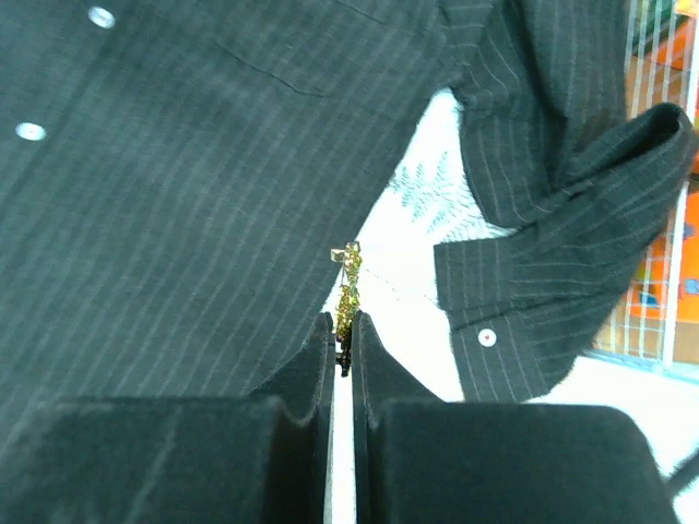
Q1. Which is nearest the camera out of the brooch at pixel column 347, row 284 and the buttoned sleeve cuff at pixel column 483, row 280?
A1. the brooch

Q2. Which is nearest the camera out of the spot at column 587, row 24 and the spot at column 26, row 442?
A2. the spot at column 26, row 442

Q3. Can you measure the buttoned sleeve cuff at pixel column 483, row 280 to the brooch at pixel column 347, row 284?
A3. 17.6 centimetres

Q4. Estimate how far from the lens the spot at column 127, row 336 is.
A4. 27.2 centimetres

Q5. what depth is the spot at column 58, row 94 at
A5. 27.6 centimetres

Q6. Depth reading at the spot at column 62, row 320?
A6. 27.0 centimetres

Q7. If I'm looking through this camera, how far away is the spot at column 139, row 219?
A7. 27.5 centimetres

